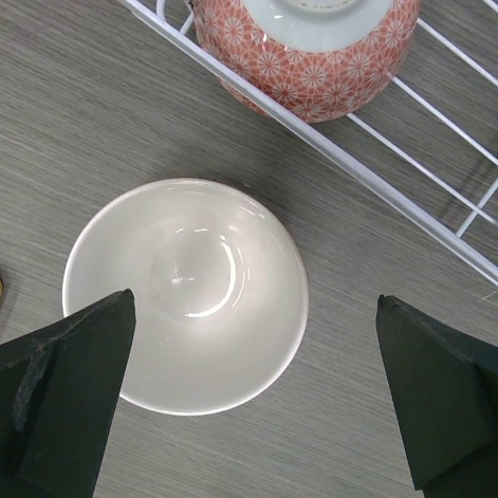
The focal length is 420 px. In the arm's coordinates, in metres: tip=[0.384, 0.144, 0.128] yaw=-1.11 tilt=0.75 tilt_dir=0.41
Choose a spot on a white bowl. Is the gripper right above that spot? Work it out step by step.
White bowl: at (209, 263)
Where the gripper would land: (248, 263)
Error right in the image ≈ -0.023 m
Error up in the image ≈ -0.001 m
Image right, in the arm's axes = (cos(yaw), sin(yaw)) = (cos(-1.11), sin(-1.11)) = (0.445, -0.896)
Image up, in the arm's axes = (-sin(yaw), cos(yaw)) = (0.896, 0.445)
Move = error right × image right + error up × image up = -0.023 × (0.445, -0.896) + (-0.001) × (0.896, 0.445) = (-0.011, 0.020) m
Target = tip + move = (0.384, 0.144) + (-0.011, 0.020) = (0.373, 0.164) m
Distance to move = √((-0.011)² + 0.020²) = 0.023 m
Lined up (within 0.02 m)? 0.023 ≥ 0.02, so no
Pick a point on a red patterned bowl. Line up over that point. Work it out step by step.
Red patterned bowl: at (321, 57)
Where the gripper would land: (248, 263)
Error right in the image ≈ 0.030 m
Error up in the image ≈ 0.099 m
Image right, in the arm's axes = (cos(yaw), sin(yaw)) = (cos(-1.11), sin(-1.11)) = (0.445, -0.896)
Image up, in the arm's axes = (-sin(yaw), cos(yaw)) = (0.896, 0.445)
Move = error right × image right + error up × image up = 0.030 × (0.445, -0.896) + 0.099 × (0.896, 0.445) = (0.102, 0.017) m
Target = tip + move = (0.384, 0.144) + (0.102, 0.017) = (0.486, 0.161) m
Distance to move = √(0.102² + 0.017²) = 0.103 m
Lined up before the move (within 0.02 m)? 0.103 ≥ 0.02, so no
